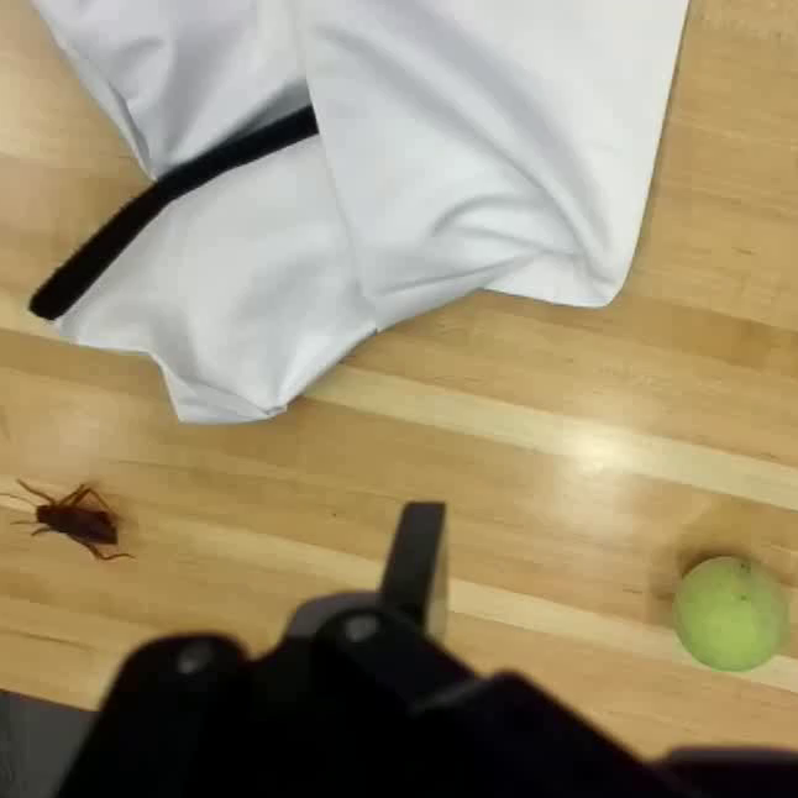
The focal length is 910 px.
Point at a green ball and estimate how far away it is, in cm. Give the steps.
Location: (728, 607)
Opposite edges: (673, 613), (787, 613)
Size in the image = 787 − 673 = 114 px
Actual size ≈ 6.2 cm
Distance from the camera = focal length × actual size ÷ size in the image = 910 × 6.2 ÷ 114 = 49.5 cm
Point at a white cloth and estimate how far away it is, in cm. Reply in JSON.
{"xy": [465, 187], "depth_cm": 42.5}
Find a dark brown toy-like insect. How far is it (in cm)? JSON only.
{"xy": [64, 516], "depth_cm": 58.3}
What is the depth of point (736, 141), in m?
0.434
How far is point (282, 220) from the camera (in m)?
0.457
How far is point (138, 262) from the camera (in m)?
0.470
